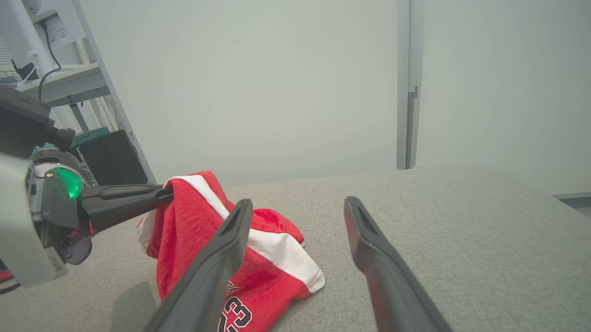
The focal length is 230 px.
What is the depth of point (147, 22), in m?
0.67
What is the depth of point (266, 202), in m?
0.42
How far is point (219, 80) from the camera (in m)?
0.72
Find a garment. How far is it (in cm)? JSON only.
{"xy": [280, 277], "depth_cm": 23.2}
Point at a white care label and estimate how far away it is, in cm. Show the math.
Position in the image: (60, 38)
Endpoints: (53, 17), (63, 44)
Size in the image = sqrt((63 - 53)^2 + (44 - 17)^2) = 29 px
Real size ≈ 10.7 cm
Distance = focal length * real size / size in the image = 230 * 10.7 / 29 = 84.9 cm
